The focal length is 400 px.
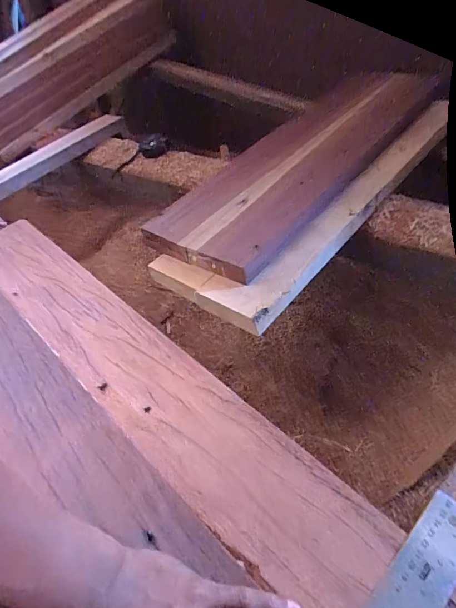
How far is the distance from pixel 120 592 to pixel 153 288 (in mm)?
786

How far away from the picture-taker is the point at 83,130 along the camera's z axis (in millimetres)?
1142

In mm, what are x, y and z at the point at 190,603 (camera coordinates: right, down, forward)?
(-27, 213, 284)

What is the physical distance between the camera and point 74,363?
485mm

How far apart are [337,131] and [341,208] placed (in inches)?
9.65

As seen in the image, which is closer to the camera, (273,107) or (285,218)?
(285,218)

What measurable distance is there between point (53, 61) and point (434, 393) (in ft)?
4.634

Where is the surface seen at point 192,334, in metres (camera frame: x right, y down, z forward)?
(-0.086, 0.074, 0.974)

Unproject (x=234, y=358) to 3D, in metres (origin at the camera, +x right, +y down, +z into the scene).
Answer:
(0.015, 0.130, 0.952)

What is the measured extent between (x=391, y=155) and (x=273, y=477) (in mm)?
641

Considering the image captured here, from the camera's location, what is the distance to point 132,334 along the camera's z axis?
0.508m

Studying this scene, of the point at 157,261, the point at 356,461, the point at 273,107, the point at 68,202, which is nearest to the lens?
the point at 157,261

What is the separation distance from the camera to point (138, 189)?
3.677 feet

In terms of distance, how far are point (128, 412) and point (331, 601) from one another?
0.821 feet

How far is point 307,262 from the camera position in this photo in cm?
59.0

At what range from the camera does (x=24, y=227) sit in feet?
2.291

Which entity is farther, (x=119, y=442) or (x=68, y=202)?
(x=68, y=202)

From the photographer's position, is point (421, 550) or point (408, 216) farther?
point (408, 216)

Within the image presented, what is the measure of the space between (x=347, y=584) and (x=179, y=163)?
907mm

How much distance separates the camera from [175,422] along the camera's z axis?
416 millimetres

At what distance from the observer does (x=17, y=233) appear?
26.92 inches

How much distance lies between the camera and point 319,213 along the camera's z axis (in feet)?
2.163

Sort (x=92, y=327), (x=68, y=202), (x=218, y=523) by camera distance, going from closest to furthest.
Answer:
(x=218, y=523), (x=92, y=327), (x=68, y=202)
